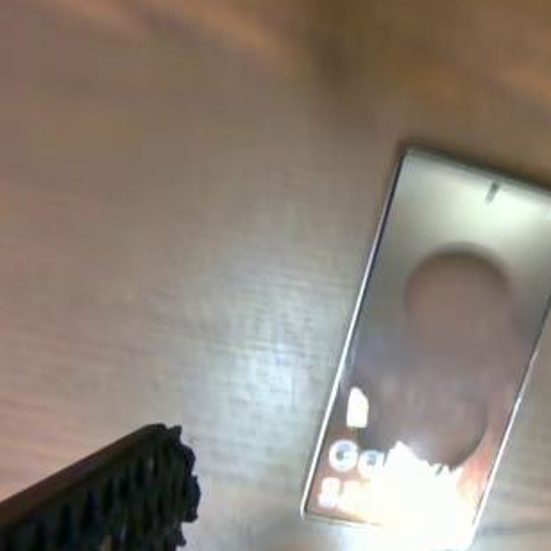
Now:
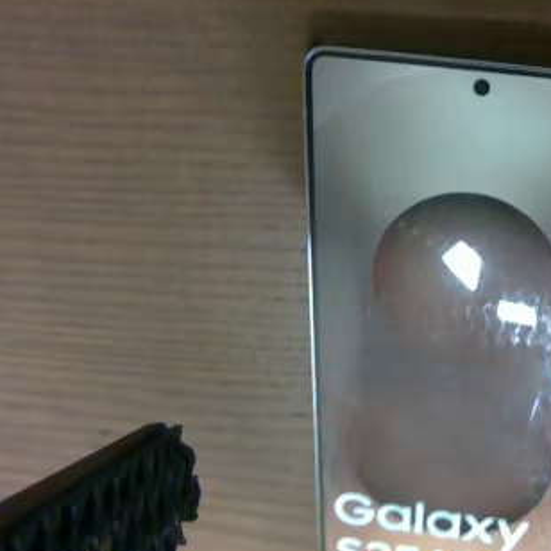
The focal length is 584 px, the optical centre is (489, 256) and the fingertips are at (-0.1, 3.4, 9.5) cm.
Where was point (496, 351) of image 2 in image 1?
[468, 349]
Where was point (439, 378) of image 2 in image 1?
[428, 361]
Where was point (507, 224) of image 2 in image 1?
[486, 273]
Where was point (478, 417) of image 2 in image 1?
[446, 389]
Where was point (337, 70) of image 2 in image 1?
[417, 166]
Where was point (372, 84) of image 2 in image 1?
[435, 177]
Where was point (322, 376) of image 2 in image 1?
[352, 352]
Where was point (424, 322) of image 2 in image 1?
[430, 324]
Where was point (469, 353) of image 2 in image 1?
[452, 348]
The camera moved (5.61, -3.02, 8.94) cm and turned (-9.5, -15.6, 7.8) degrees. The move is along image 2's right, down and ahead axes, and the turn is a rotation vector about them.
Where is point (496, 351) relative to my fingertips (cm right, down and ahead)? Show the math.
Match in image 1: (468, 349)
Lens distortion: small
Corrected for the turn = (468, 349) rotated by (9.5, 15.6, -7.8) degrees = (635, 243)
Parallax in x = 635 - 496 = 139 px
Pixels from centre = 635 - 489 = 146 px
Depth = (focal length × move right - pixels from centre × move ahead) / parallax = (584 × 5.61 - 146 × 8.94) / 139 = (3276.24 - 1305.24) / 139 = 1971 / 139 = 14.2 cm
Right of the camera = (x - centre x) × depth / focal length = (496 - 489) × 14.2 / 584 = 0.2 cm
Down from the camera = (y - centre y) × depth / focal length = (351 - 256) × 14.2 / 584 = 2.3 cm
From the fingertips = (right, down, depth) - fingertips = (0.2, 2.3, 14.2) - (-0.1, 3.4, 9.5) = (0.3, -1.1, 4.7) cm
If I closed now, would that point be between the fingertips? no
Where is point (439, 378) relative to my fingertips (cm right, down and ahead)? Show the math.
Match in image 1: (428, 361)
Lens distortion: small
Corrected for the turn = (428, 361) rotated by (9.5, 15.6, -7.8) degrees = (596, 260)
Parallax in x = 596 - 439 = 157 px
Pixels from centre = 596 - 489 = 107 px
Depth = (focal length × move right - pixels from centre × move ahead) / parallax = (584 × 5.61 - 107 × 8.94) / 157 = (3276.24 - 956.58) / 157 = 2319.66 / 157 = 14.8 cm
Right of the camera = (x - centre x) × depth / focal length = (439 - 489) × 14.8 / 584 = -1.3 cm
Down from the camera = (y - centre y) × depth / focal length = (378 - 256) × 14.8 / 584 = 3.1 cm
From the fingertips = (right, down, depth) - fingertips = (-1.3, 3.1, 14.8) - (-0.1, 3.4, 9.5) = (-1.2, -0.3, 5.3) cm
If I closed now, would that point be between the fingertips? no
